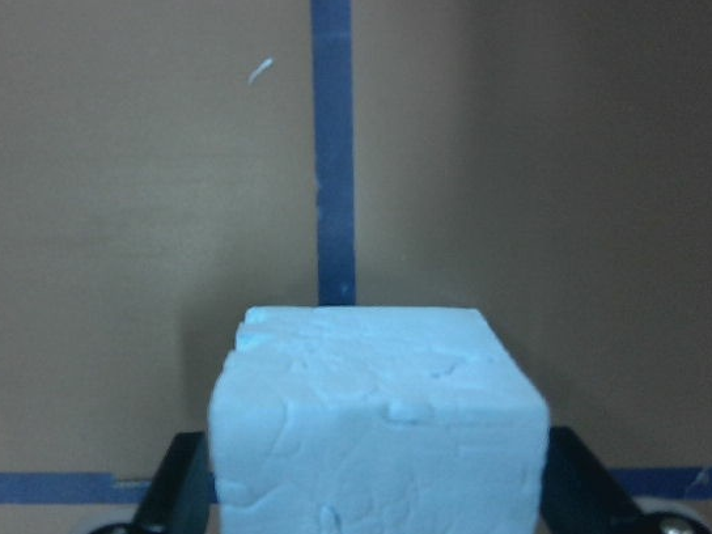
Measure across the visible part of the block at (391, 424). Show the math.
Physical size ≈ 5.7 cm
Edge pixels: (210, 424), (547, 424)
Size in the image = 547 − 210 = 337 px
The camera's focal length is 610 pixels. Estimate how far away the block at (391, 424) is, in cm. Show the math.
Depth = focal length × physical size ÷ size in the image = 610 × 5.7 ÷ 337 = 10.3 cm
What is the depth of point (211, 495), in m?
0.13
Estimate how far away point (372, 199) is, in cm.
15.7
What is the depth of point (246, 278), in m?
0.16
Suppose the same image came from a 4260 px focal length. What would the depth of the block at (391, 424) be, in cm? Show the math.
Depth = focal length × physical size ÷ size in the image = 4260 × 5.7 ÷ 337 = 72.1 cm
